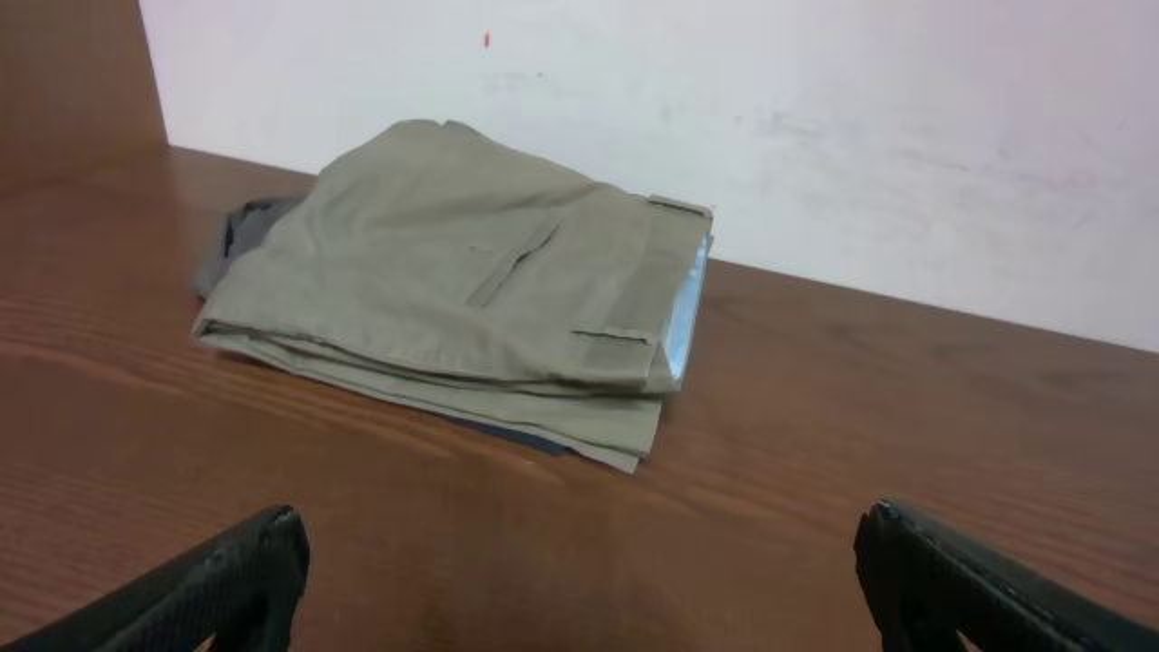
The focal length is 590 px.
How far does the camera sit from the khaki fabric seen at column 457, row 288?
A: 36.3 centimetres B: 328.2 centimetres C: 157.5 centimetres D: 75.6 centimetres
A
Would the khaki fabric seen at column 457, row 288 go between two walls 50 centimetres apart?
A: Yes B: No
A
